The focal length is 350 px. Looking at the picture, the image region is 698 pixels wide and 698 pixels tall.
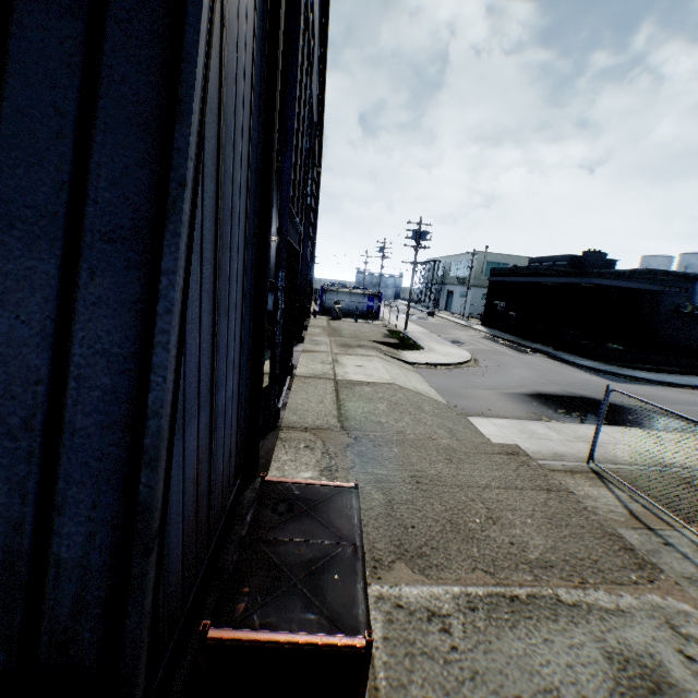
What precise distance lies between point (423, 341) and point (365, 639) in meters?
24.9

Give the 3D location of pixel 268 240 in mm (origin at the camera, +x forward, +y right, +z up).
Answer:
(5410, -1243, 1682)

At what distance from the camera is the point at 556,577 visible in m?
4.71

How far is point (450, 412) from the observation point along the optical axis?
11586mm

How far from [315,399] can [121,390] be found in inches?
348

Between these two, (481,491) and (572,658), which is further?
(481,491)

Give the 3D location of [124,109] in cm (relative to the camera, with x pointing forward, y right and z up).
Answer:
(174, -112, 119)

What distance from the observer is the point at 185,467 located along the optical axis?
308 cm

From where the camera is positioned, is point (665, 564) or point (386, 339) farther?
point (386, 339)

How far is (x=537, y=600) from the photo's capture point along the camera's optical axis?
4.32 meters

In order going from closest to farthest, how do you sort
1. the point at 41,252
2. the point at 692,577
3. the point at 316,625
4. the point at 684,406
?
the point at 41,252, the point at 316,625, the point at 692,577, the point at 684,406

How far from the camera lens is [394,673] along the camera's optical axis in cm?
335

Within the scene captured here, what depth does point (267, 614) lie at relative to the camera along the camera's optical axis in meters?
2.58

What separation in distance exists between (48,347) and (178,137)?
3.87ft

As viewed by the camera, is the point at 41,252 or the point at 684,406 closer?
the point at 41,252

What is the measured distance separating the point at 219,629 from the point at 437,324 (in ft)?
136

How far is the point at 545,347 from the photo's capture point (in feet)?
100

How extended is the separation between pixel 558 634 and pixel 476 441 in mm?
5799

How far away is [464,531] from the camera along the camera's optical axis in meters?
5.41

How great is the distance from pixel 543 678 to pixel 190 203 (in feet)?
16.7

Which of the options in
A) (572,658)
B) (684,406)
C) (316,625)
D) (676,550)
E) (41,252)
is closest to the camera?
(41,252)

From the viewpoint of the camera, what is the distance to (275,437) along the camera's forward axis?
7.70 meters

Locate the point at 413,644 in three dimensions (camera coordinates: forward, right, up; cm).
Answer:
(364, 68, -308)
